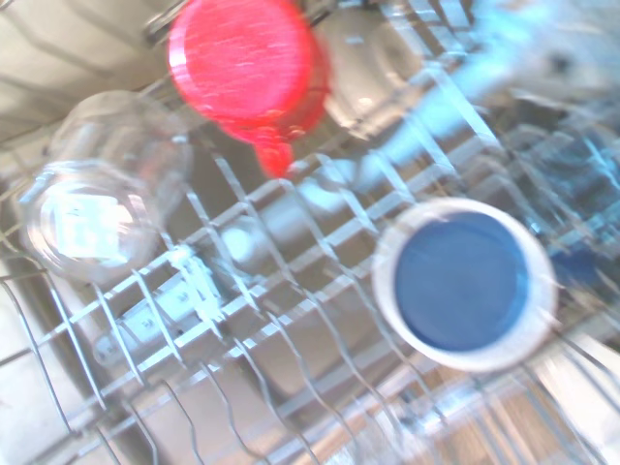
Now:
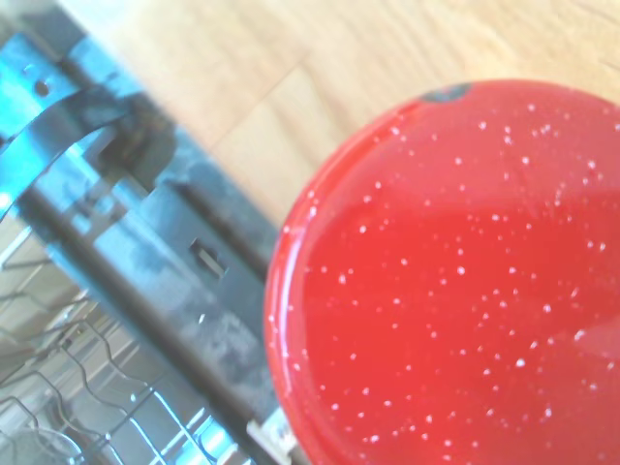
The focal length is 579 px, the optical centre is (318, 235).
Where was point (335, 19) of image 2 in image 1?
out of view
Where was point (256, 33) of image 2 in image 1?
out of view
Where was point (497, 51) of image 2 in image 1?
out of view
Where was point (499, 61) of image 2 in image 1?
out of view
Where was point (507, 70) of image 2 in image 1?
out of view
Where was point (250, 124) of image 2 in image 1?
out of view
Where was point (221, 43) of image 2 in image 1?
out of view
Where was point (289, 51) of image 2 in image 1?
out of view
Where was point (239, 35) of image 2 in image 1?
out of view
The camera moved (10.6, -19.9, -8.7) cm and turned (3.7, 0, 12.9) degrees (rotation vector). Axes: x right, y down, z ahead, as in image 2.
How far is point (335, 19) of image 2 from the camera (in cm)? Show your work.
In image 1: out of view, so can't triangulate
Depth ≈ 20.7 cm
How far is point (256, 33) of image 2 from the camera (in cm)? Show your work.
In image 1: out of view, so can't triangulate
Depth ≈ 20.6 cm
